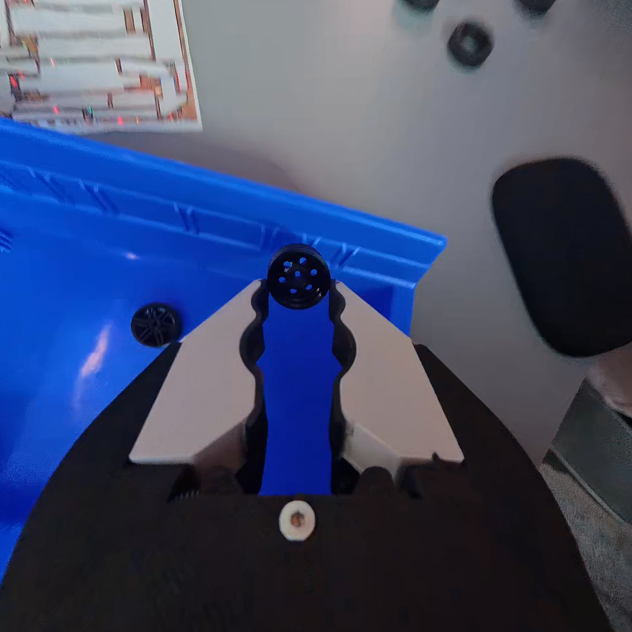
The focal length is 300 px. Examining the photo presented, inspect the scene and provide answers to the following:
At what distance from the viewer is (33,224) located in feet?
0.64

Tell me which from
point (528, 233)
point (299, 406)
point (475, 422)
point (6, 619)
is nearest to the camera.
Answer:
point (6, 619)

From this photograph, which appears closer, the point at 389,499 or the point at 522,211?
the point at 389,499

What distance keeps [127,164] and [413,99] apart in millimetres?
280

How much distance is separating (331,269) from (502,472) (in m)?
0.15

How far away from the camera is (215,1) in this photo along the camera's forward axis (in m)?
0.27

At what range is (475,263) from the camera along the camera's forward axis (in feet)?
0.94

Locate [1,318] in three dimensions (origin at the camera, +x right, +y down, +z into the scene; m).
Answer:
(-0.210, 0.002, 0.192)

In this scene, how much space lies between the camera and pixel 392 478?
0.200 feet

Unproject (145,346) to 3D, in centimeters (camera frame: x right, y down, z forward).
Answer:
(-12.1, 2.1, 20.9)

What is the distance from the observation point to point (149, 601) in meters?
0.04

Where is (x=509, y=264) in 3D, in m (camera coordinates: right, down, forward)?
(0.178, -0.048, 0.293)

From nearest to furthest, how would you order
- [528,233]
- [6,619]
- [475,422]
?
[6,619] → [475,422] → [528,233]

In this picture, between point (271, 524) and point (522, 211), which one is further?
point (522, 211)

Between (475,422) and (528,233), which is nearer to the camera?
(475,422)

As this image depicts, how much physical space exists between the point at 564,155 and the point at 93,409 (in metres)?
0.48

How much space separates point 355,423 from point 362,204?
0.23 meters

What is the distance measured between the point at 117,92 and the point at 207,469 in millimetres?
303

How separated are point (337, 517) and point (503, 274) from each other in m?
0.30

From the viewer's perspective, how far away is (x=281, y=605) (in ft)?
0.14

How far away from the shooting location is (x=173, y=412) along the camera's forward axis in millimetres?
71

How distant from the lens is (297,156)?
0.26 metres

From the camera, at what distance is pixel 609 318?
0.28 metres
